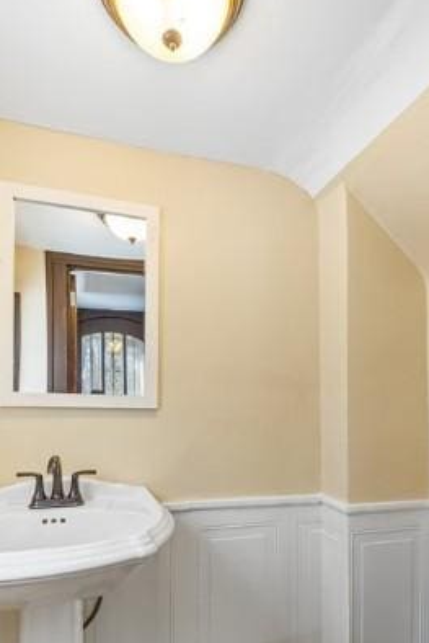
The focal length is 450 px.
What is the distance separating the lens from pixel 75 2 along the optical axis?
1145mm

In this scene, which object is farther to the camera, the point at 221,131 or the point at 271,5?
the point at 221,131

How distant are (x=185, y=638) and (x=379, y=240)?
1589mm

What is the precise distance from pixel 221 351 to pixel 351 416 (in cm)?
53

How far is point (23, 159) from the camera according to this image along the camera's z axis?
1.55m

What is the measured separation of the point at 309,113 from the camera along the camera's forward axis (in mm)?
1540

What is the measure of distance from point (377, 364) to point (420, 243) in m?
0.45

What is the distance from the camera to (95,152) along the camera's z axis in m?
1.62

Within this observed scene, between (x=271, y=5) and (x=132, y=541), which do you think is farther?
(x=271, y=5)

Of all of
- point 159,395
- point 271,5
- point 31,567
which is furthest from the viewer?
point 159,395

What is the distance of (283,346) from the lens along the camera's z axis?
5.68 ft

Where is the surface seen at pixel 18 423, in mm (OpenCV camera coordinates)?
(-635, 342, 1406)

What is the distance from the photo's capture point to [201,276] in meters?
1.68

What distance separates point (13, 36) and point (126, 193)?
53cm

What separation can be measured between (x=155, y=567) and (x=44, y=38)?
63.2 inches

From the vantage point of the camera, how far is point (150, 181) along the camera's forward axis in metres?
1.67

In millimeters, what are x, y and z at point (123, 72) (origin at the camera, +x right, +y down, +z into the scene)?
(-261, -689, 1355)

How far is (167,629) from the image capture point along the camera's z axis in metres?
1.43

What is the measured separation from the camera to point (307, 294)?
1793 mm

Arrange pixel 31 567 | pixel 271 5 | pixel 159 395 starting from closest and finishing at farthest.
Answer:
pixel 31 567 < pixel 271 5 < pixel 159 395

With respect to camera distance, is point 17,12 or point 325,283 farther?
point 325,283

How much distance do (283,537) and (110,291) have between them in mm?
1114

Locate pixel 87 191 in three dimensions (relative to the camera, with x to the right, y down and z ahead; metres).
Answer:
(-0.44, -0.43, 1.60)
